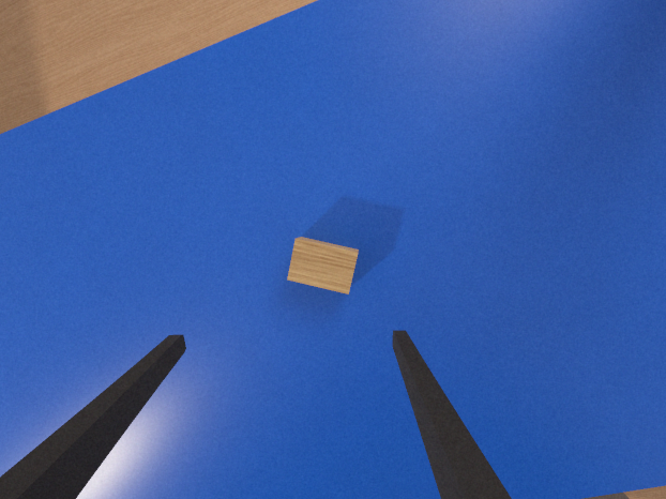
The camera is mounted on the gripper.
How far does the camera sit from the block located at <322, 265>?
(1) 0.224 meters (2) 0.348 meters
(1) 0.224 meters
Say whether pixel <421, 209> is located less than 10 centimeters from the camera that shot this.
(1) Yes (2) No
(2) No
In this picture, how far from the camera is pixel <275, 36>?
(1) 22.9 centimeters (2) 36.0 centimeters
(1) 22.9 centimeters
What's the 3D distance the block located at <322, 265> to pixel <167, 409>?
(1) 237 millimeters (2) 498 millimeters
(1) 237 millimeters
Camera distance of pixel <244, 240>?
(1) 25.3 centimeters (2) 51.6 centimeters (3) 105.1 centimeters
(1) 25.3 centimeters
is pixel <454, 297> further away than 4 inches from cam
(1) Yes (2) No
(1) Yes
